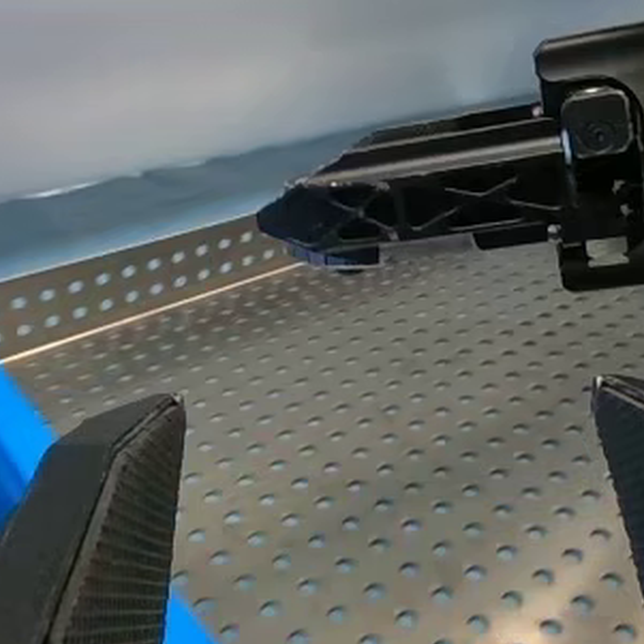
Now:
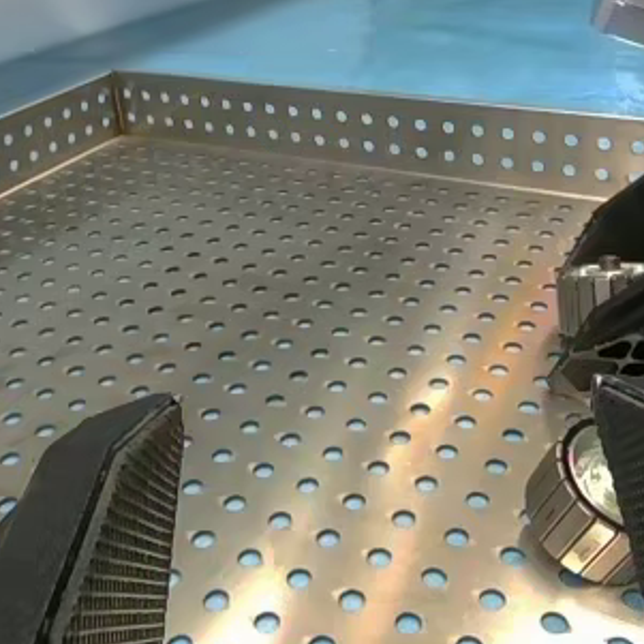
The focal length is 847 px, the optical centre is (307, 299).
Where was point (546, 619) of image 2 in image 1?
out of view
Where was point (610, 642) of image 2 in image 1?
out of view
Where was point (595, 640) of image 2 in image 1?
out of view
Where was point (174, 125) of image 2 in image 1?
hidden
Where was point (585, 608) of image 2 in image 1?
out of view
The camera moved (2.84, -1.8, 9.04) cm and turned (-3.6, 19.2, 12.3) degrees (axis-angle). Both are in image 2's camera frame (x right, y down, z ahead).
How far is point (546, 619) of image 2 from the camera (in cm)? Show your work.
In image 1: out of view, so can't triangulate
Estimated depth ≈ 20.2 cm
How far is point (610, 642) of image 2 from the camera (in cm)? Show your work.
In image 1: out of view, so can't triangulate
Estimated depth ≈ 19.4 cm
